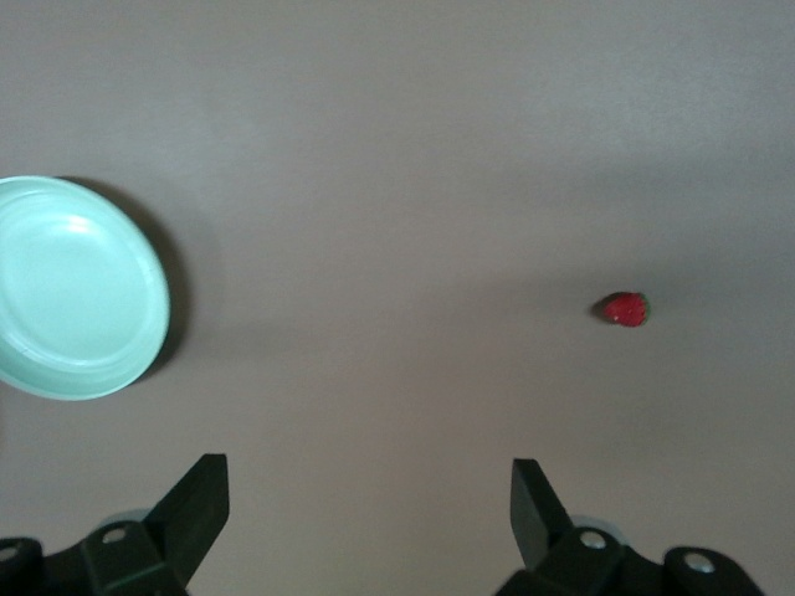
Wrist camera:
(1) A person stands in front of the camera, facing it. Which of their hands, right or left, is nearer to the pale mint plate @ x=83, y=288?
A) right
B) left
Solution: A
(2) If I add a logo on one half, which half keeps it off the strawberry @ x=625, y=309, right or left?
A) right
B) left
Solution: B
